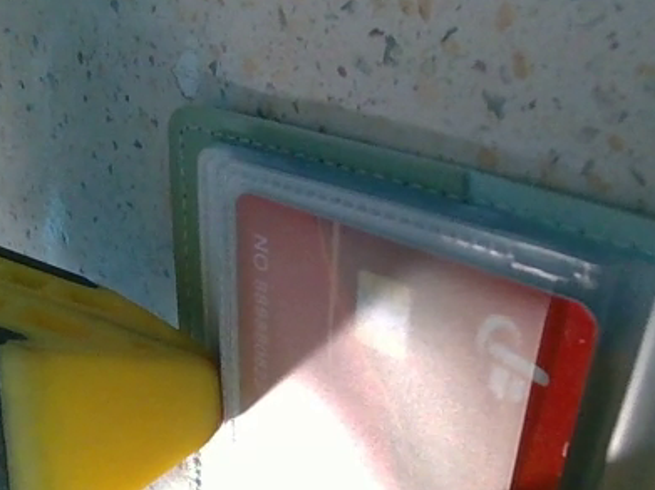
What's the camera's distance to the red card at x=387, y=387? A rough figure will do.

9 cm.

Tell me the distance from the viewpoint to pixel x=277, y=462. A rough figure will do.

11 cm.

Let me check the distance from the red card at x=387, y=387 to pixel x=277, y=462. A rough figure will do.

4 cm.

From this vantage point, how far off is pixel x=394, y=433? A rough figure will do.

9 cm.

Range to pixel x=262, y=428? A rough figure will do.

11 cm.

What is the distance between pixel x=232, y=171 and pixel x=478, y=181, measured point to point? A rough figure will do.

4 cm.

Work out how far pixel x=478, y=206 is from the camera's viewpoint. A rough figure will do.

8 cm.

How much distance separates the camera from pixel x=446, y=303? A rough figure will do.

8 cm.

